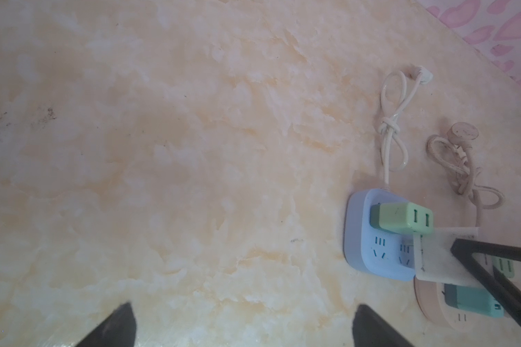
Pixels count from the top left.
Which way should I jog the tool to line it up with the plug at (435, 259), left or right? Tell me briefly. Right, as far as I can tell.
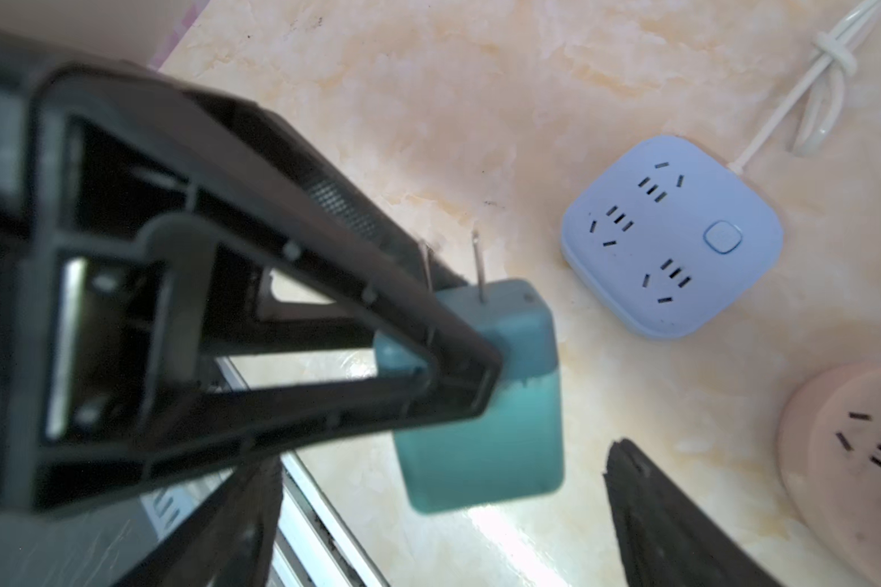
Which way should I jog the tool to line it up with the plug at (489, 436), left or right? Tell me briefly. Right, as far as I can tell.
